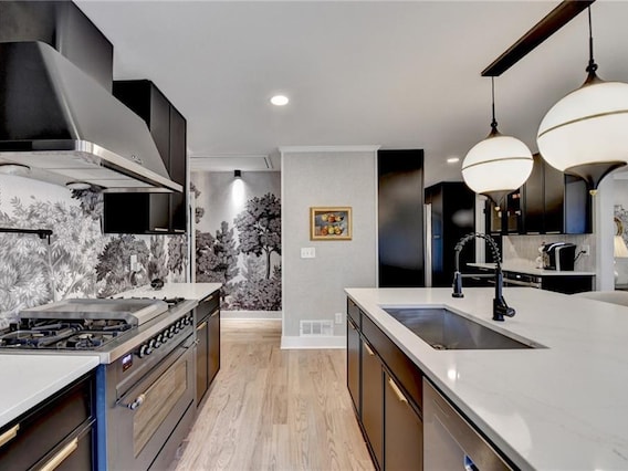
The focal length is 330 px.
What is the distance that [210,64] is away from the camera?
6.90ft

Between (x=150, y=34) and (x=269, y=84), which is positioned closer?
(x=150, y=34)

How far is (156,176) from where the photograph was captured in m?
1.74

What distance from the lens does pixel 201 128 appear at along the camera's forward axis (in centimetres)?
333

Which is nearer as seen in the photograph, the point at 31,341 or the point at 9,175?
the point at 31,341

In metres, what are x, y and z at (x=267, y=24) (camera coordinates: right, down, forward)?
(-0.25, -1.12, 1.73)

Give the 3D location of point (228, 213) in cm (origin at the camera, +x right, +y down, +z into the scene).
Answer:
(-143, -36, 538)

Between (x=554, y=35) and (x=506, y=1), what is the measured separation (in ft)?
1.77

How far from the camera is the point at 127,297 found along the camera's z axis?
2294mm

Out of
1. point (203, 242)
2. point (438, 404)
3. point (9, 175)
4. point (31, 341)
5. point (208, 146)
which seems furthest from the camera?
point (203, 242)

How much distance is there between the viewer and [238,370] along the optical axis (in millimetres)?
3343

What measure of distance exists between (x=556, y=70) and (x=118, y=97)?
305 cm

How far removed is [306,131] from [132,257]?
211cm

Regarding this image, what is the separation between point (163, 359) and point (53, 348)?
23.6 inches

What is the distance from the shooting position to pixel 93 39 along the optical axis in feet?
5.50

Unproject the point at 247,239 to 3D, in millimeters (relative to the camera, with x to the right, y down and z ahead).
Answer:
(-1115, 63, 5357)

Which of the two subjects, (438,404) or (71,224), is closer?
(438,404)

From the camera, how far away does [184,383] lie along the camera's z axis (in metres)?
2.04

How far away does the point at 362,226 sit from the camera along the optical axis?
13.8 ft

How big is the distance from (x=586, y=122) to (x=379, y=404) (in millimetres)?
1547

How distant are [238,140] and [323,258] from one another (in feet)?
5.78

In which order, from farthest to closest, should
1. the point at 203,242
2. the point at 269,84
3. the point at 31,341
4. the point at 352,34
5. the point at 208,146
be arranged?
the point at 203,242 > the point at 208,146 > the point at 269,84 > the point at 352,34 > the point at 31,341

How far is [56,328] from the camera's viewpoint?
1.43m
